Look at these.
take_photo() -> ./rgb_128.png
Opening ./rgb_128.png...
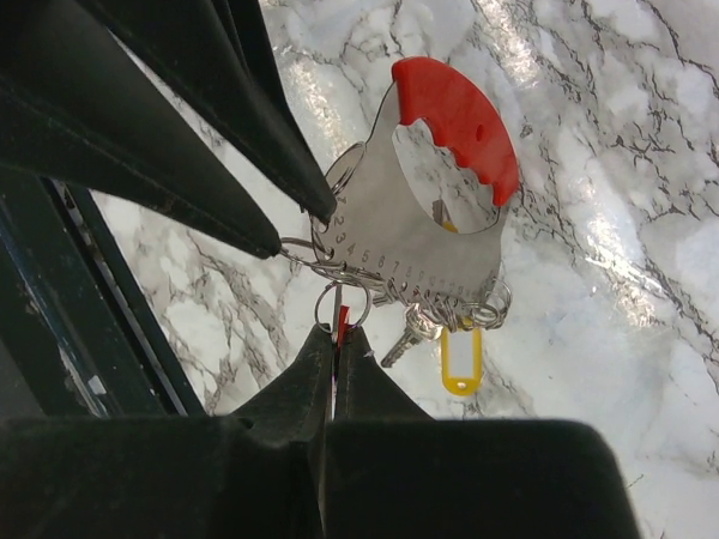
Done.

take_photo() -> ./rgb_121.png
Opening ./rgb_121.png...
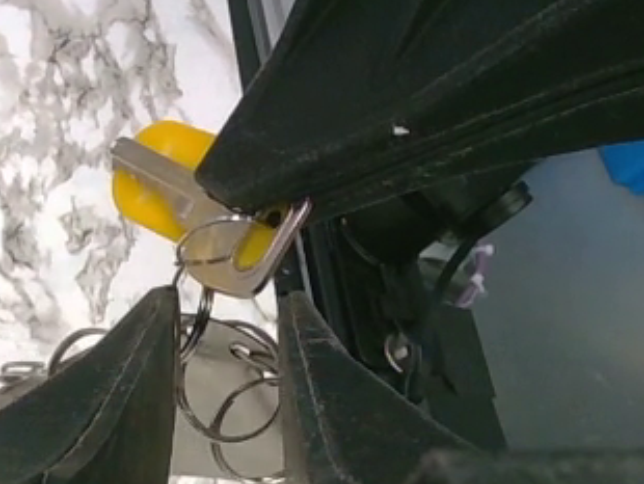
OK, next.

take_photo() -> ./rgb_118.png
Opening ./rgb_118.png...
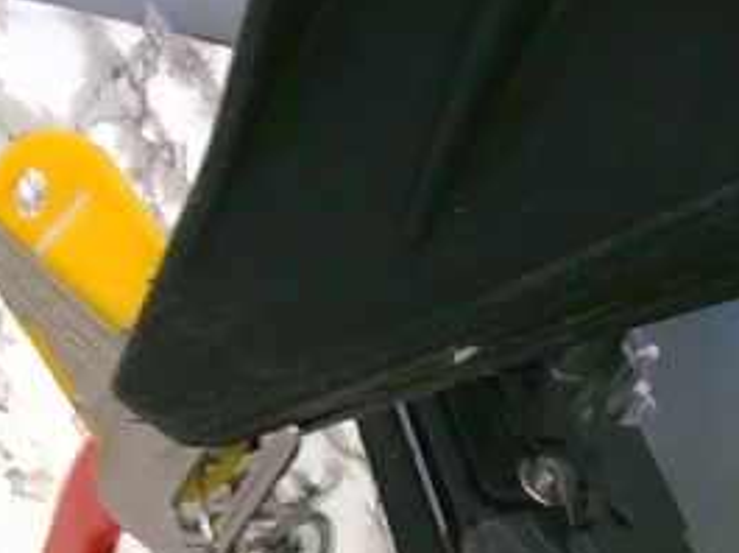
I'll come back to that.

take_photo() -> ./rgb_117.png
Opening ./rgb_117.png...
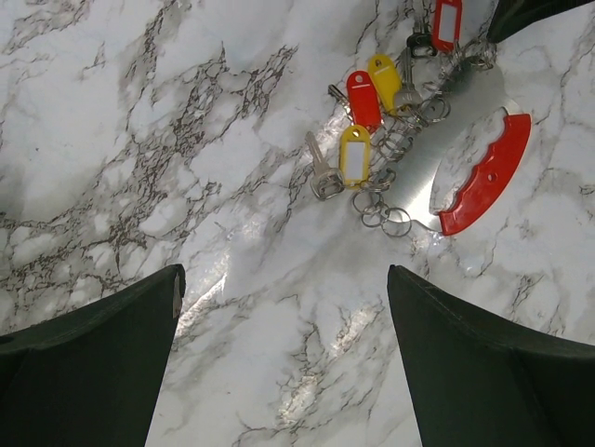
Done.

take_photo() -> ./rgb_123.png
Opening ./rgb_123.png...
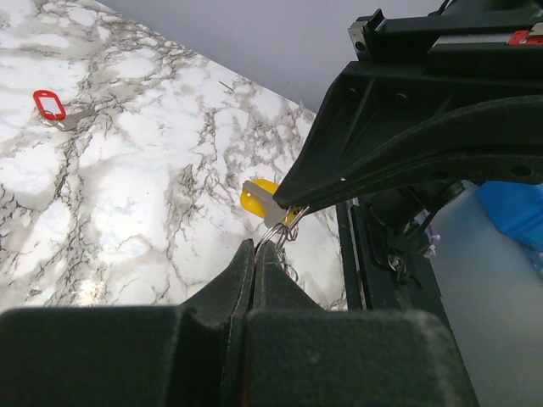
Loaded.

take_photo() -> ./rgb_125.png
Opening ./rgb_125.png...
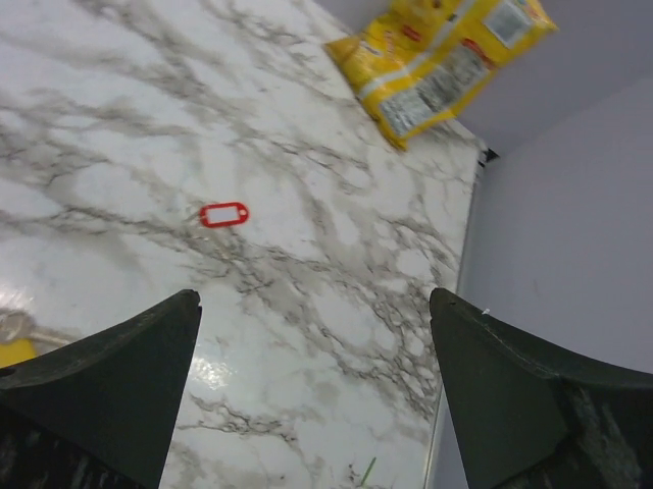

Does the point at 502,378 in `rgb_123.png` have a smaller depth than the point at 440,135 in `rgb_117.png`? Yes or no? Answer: no
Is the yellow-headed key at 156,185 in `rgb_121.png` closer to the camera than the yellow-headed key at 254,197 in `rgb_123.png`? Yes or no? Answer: yes
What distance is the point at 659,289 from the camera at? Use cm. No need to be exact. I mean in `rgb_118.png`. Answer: 10
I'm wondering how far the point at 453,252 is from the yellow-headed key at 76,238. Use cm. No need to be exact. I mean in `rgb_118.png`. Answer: 5
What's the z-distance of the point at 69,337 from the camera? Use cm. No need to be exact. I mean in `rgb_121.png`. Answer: 39
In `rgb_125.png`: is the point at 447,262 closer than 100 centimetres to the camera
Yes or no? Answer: yes
